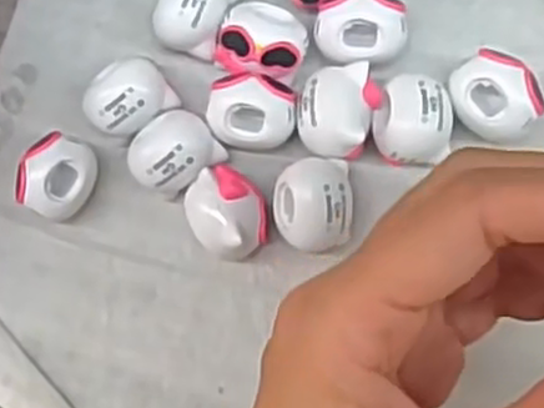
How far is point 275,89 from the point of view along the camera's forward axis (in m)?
0.251

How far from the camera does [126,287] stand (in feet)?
0.855

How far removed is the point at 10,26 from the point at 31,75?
1.7cm

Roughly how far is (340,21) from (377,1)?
0.012m

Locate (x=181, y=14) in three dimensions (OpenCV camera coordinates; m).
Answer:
(-0.026, -0.055, 0.253)

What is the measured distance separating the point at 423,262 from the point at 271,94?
0.326 feet

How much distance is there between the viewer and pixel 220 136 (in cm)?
25.4

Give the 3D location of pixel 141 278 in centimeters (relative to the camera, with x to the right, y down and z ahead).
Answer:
(-3.9, 2.2, 26.0)

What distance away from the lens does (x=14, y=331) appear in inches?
10.19

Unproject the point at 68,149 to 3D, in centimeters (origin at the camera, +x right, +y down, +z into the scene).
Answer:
(-5.9, -1.6, 25.1)

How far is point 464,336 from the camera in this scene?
0.210 metres

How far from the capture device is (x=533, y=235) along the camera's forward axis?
160 millimetres

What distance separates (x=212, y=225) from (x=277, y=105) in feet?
0.125

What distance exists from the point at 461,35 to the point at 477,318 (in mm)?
95

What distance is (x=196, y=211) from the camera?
0.817ft

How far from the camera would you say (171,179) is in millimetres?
250

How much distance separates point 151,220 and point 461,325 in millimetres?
97

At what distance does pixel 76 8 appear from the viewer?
0.910 ft
